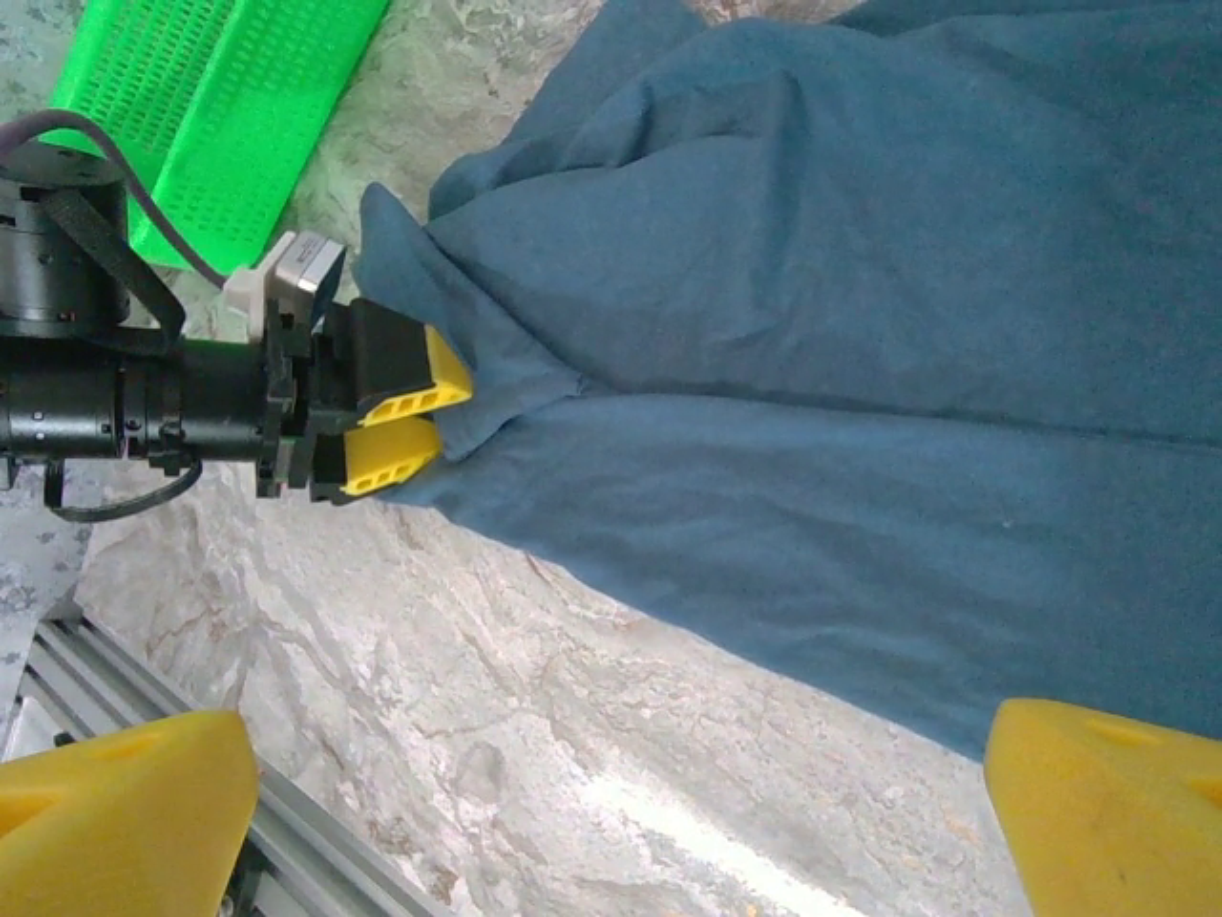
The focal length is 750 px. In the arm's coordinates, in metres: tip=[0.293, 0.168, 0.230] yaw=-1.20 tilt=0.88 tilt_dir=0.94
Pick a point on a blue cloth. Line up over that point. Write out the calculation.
Blue cloth: at (833, 316)
Going straight down, the gripper lands at: (947, 681)
Gap right in the image ≈ -0.025 m
Gap up in the image ≈ 0.147 m
Image right, in the arm's axes = (cos(yaw), sin(yaw)) = (cos(-1.20), sin(-1.20)) = (0.362, -0.932)
Image up, in the arm's axes = (-sin(yaw), cos(yaw)) = (0.932, 0.362)
Move = gap right * image right + gap up * image up = -0.025 * (0.362, -0.932) + 0.147 * (0.932, 0.362) = (0.128, 0.077) m
Target = tip + move = (0.293, 0.168) + (0.128, 0.077) = (0.421, 0.245) m
Length of the move = sqrt(0.128^2 + 0.077^2) = 0.149 m
Lined up before moving (within 0.02 m)? 0.149 >= 0.02, so no
